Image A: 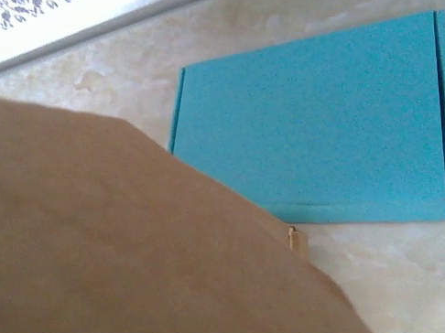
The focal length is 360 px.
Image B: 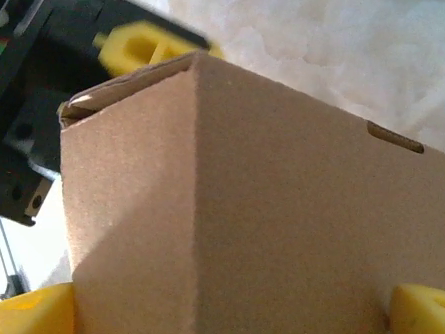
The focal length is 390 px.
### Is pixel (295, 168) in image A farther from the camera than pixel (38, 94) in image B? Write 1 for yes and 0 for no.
1

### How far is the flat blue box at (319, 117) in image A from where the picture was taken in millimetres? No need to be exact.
248 millimetres

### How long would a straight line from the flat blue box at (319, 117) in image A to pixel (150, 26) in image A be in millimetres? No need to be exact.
254 millimetres

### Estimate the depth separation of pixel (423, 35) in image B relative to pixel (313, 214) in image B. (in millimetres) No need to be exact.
99 millimetres

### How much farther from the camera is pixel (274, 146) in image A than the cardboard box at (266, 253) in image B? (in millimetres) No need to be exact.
182 millimetres

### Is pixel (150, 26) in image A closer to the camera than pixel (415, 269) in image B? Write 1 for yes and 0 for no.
0

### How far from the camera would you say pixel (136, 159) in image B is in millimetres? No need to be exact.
73 millimetres

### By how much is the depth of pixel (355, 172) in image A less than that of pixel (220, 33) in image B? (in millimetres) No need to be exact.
71 millimetres

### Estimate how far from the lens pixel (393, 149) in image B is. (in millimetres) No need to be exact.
109 millimetres

